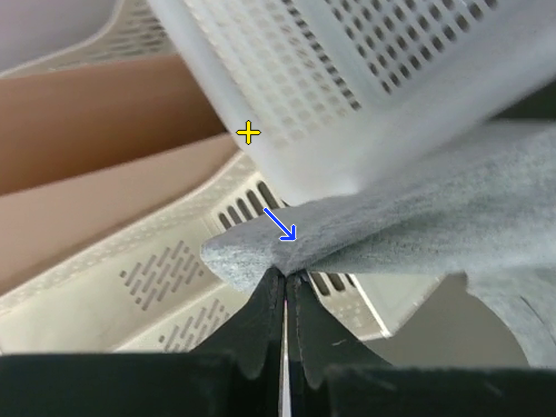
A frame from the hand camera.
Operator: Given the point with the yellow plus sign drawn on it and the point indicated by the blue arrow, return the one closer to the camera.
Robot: point indicated by the blue arrow
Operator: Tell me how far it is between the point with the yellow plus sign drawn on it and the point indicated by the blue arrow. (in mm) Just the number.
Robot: 151
